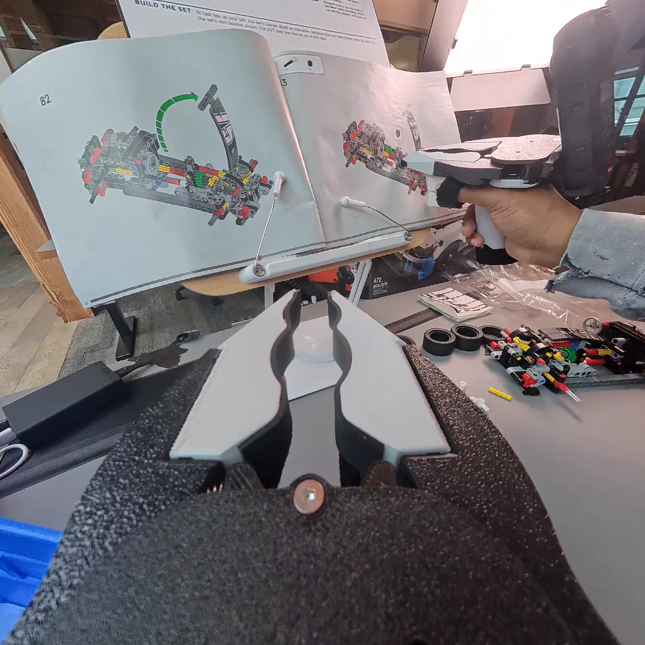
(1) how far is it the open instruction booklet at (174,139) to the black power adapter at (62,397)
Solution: about 12.4 inches
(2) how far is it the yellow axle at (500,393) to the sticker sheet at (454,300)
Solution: about 9.3 inches
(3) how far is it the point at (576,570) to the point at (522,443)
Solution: about 3.9 inches
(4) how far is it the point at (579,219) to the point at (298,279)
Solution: about 68.6 inches
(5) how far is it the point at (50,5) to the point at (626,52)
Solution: about 171.4 inches
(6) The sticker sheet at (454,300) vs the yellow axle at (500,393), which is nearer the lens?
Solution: the yellow axle
